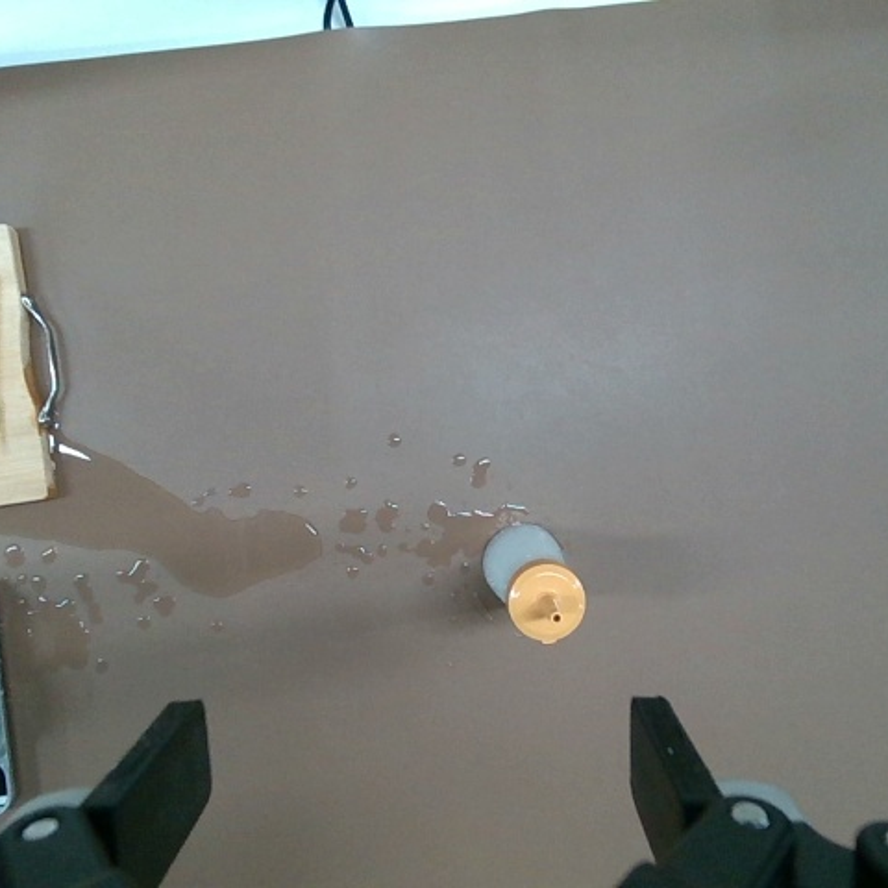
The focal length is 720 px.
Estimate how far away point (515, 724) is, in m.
0.647
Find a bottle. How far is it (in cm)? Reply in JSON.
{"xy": [524, 563], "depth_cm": 53.9}
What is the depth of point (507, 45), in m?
0.638
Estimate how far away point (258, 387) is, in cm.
63.5
